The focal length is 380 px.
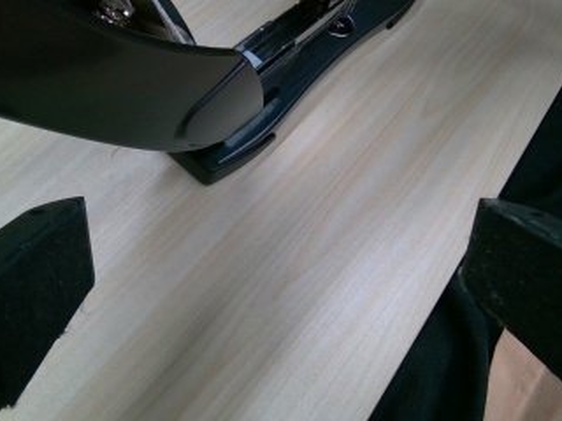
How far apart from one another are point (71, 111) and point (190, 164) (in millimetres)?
114

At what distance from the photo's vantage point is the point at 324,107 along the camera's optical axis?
0.236m

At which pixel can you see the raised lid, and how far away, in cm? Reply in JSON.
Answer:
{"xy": [57, 79], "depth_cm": 7.1}

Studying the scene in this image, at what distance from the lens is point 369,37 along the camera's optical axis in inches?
10.20

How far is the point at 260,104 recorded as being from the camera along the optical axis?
169 millimetres

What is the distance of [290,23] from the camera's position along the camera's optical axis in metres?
0.198

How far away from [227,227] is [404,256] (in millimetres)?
97

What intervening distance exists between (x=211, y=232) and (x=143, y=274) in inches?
1.53

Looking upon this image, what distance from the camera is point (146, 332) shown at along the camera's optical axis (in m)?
0.167

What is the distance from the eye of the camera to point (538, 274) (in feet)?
0.258

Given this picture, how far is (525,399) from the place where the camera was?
8.02 inches

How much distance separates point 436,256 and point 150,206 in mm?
157

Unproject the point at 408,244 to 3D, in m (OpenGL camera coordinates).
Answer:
(0.069, -0.019, -0.215)

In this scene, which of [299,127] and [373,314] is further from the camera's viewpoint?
[299,127]

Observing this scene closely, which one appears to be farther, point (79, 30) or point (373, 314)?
point (373, 314)

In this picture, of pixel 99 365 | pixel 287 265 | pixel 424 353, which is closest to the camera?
pixel 99 365

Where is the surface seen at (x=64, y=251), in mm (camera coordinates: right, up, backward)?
(-45, -9, -76)

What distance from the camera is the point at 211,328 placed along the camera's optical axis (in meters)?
0.174
